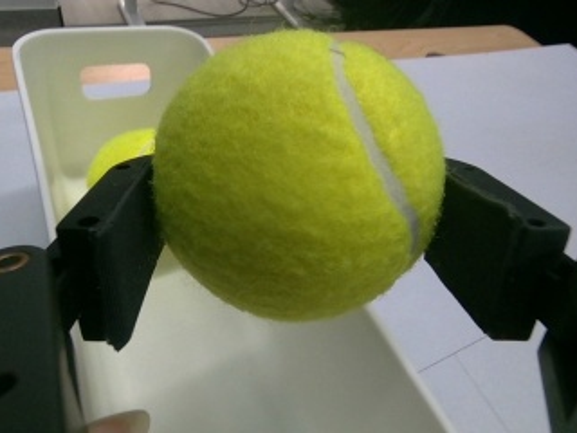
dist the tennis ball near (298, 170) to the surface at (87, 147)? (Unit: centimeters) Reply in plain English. The straight-line distance between the tennis ball near (298, 170) and the surface at (87, 147) is 22.4 cm.
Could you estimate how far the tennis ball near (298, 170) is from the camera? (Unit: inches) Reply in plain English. The range from the camera to the tennis ball near (298, 170) is 2.7 in.
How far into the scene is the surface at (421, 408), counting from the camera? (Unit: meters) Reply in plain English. The distance from the camera to the surface at (421, 408) is 0.130 m.
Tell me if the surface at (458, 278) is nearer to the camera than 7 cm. No.
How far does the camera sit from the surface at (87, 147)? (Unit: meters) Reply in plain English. The surface at (87, 147) sits 0.246 m from the camera.
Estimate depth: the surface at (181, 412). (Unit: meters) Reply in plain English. The distance between the lens and the surface at (181, 412) is 0.189 m.
